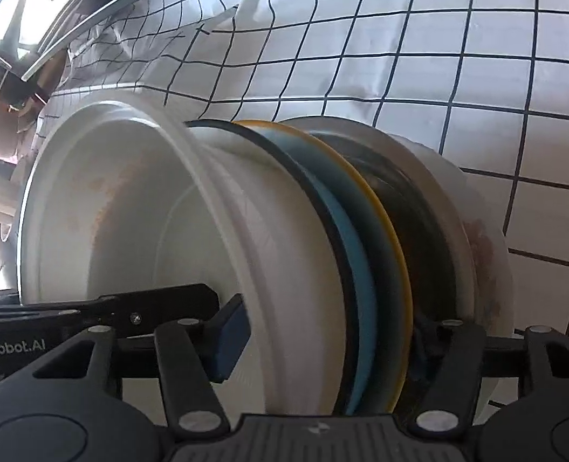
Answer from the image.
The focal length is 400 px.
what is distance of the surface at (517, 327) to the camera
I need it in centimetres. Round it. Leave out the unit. 17
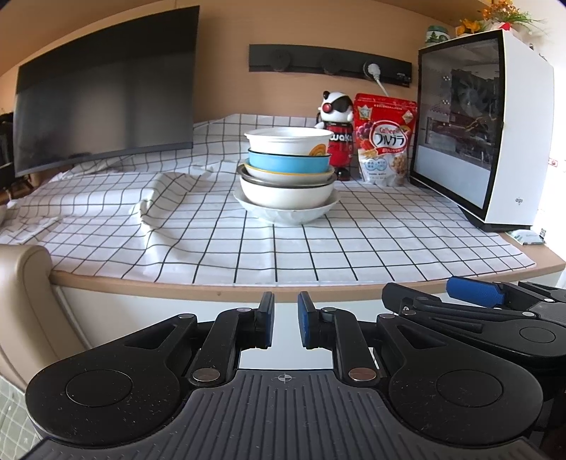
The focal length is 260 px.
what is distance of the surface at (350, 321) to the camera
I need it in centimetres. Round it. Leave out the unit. 9
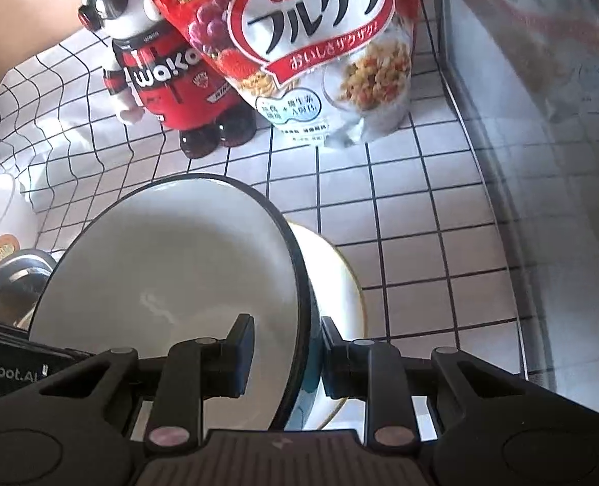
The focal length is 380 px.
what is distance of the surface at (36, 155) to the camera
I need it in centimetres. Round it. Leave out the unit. 45
